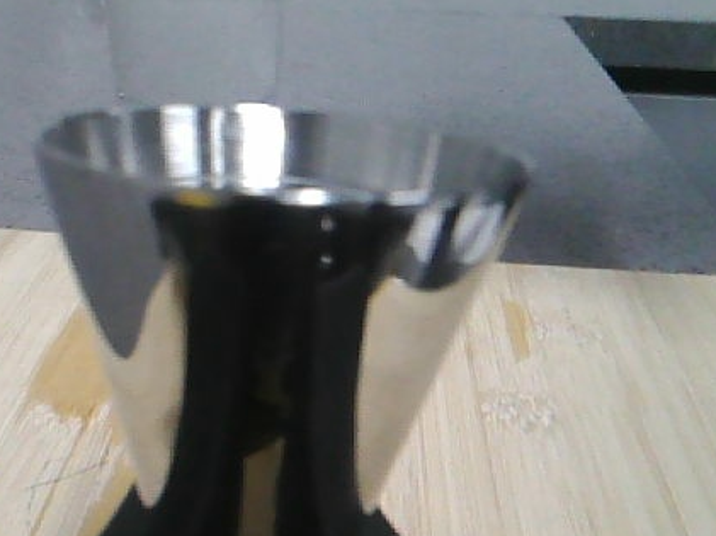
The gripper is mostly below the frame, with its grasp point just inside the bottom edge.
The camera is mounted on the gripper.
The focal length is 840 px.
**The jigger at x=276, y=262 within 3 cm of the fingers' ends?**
Nope

